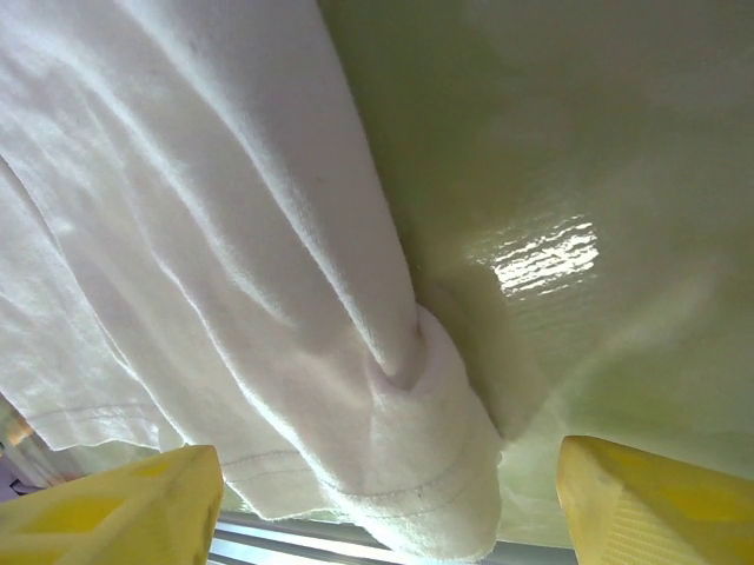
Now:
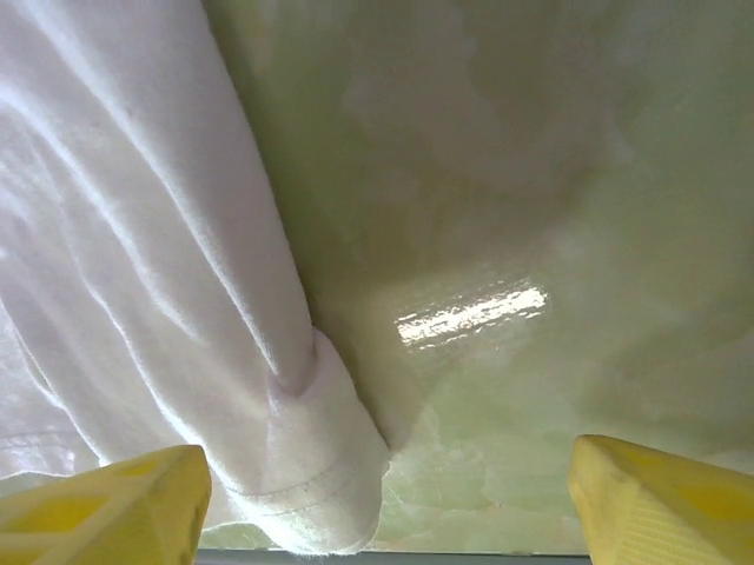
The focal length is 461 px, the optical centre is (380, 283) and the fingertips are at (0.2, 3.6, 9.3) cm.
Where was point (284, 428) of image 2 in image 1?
[392, 426]
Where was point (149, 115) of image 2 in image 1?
[216, 47]
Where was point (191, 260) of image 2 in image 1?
[273, 230]
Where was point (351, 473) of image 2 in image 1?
[471, 477]
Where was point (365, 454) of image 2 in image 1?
[486, 454]
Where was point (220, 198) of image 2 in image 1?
[308, 151]
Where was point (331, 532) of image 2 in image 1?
[448, 540]
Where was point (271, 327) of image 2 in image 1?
[372, 308]
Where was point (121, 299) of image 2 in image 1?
[195, 274]
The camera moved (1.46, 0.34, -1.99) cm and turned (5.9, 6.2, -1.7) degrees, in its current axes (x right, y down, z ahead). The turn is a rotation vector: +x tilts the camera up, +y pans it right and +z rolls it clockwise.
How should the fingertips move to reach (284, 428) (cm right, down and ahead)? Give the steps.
Match in image 1: (392, 426)
Lens distortion: small
With the camera's turn undone = (392, 426) rotated by (-5.9, -6.2, 1.7) degrees = (336, 480)
Disparity in x = 336 - 284 = 52 px
Pixels from centre = 336 - 380 = -44 px
Depth = (focal length · move right - pixels from centre · move ahead) / disparity = (461 · 1.46 - (-44) · (-1.99)) / 52 = (673.06 - 87.56) / 52 = 585.5 / 52 = 11.3 cm
Right of the camera = (x - centre x) · depth / focal length = (284 - 380) · 11.3 / 461 = -2.4 cm
Down from the camera = (y - centre y) · depth / focal length = (428 - 283) · 11.3 / 461 = 3.6 cm
Offset = (right, down, depth) - fingertips = (-2.4, 3.6, 11.3) - (0.2, 3.6, 9.3) = (-2.6, 0.0, 2.0) cm
Between the fingers? no
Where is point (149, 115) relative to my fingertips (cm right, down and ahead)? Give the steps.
Match in image 1: (216, 47)
Lens distortion: small, but the shift is too small to rely on once the turn is undone
Estimated depth ≈ 10.4 cm
Right of the camera = (x - centre x) · depth / focal length = (149 - 380) · 10.4 / 461 = -5.2 cm
Down from the camera = (y - centre y) · depth / focal length = (115 - 283) · 10.4 / 461 = -3.8 cm
Offset = (right, down, depth) - fingertips = (-5.2, -3.8, 10.4) - (0.2, 3.6, 9.3) = (-5.4, -7.4, 1.1) cm
Between the fingers? no
